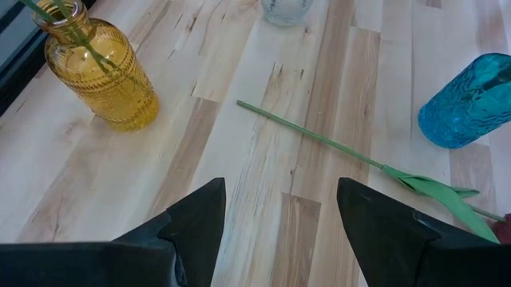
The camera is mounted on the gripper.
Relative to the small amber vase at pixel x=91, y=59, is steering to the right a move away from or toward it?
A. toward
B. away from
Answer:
B
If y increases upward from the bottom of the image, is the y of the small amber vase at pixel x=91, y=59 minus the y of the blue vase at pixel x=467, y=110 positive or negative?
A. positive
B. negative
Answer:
A
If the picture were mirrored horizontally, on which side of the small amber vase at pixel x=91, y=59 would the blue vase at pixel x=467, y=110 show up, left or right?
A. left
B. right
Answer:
A
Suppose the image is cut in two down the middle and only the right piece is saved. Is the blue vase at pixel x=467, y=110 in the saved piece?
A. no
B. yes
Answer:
B
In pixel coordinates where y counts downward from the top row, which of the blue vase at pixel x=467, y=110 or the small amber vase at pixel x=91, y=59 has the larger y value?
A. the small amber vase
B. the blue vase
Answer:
B
